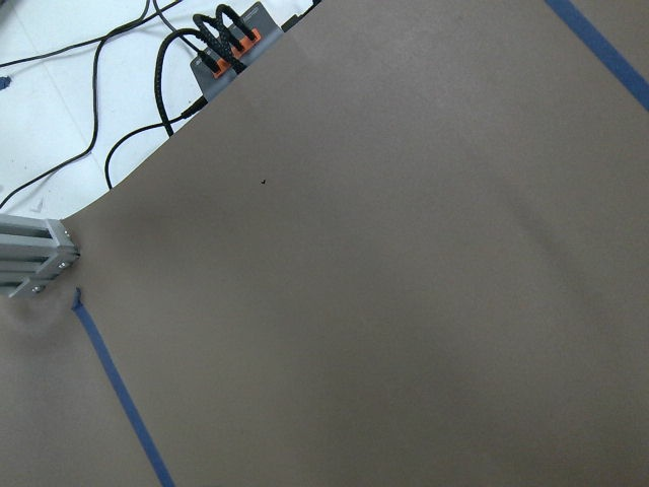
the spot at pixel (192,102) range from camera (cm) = 48.2
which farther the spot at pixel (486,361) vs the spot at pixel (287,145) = spot at pixel (287,145)
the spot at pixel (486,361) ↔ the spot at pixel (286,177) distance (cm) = 17.8
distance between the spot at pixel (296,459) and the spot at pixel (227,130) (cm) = 23.6
